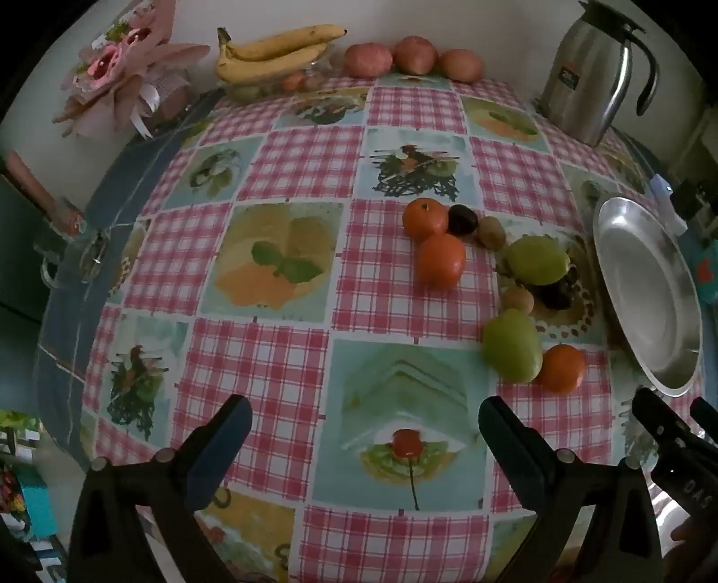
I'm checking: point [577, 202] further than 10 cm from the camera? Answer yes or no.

Yes.

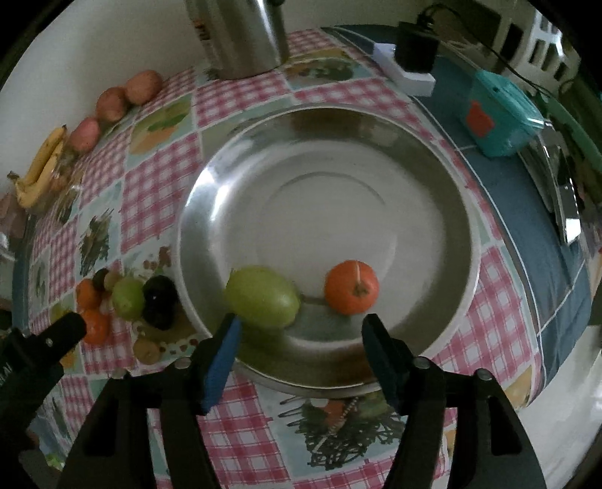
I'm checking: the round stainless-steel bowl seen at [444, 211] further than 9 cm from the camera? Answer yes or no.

Yes.

